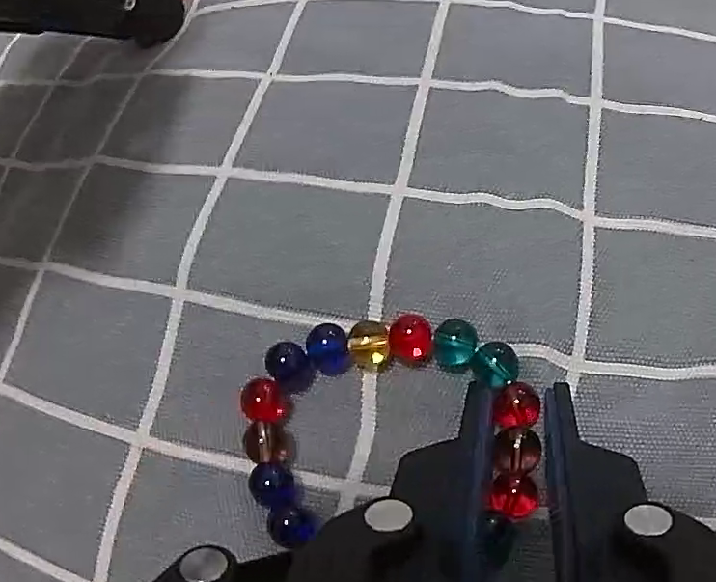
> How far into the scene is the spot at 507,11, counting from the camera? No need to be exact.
0.17 meters
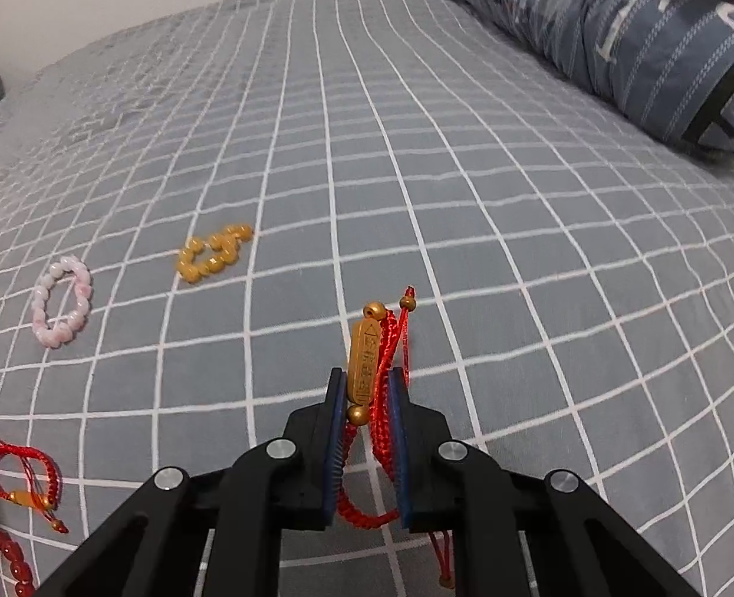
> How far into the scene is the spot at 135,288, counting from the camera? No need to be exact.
0.20 meters
